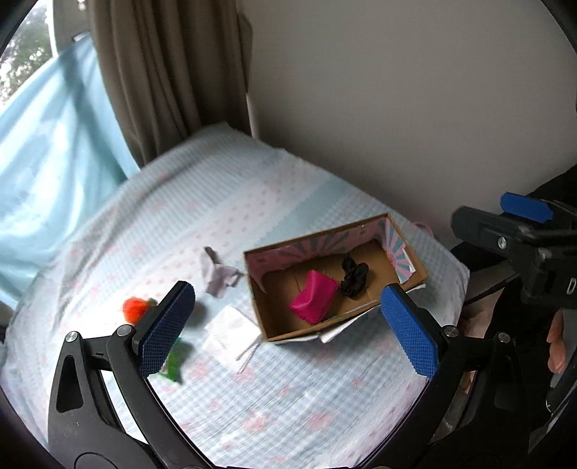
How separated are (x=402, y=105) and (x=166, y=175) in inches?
29.24

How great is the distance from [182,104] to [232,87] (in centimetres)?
22.5

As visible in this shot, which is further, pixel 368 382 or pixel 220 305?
pixel 220 305

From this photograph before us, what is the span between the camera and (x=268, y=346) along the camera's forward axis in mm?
399

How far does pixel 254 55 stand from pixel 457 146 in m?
0.767

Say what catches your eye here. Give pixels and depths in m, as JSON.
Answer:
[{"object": "open cardboard box", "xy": [411, 280], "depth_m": 0.397}, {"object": "grey-white cloth", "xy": [218, 274], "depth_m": 0.470}, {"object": "magenta pouch", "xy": [314, 301], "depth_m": 0.403}, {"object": "green packet", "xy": [177, 361], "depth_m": 0.366}, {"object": "black fabric scrunchie", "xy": [353, 276], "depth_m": 0.456}]

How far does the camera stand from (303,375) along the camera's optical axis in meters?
0.359

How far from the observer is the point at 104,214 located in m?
0.530

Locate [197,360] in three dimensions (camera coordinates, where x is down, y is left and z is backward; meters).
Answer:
(0.286, 0.197, -0.375)

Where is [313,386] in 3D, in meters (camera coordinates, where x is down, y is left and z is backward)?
(0.311, -0.043, -0.343)

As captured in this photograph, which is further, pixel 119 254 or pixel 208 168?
pixel 208 168

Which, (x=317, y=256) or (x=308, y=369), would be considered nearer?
(x=308, y=369)

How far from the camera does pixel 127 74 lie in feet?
1.451

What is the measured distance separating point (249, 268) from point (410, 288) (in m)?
0.303

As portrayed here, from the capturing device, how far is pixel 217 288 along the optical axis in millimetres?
466

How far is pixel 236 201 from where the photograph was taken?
0.618m

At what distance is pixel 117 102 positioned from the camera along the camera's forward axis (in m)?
0.502

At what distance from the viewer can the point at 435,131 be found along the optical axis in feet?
1.523
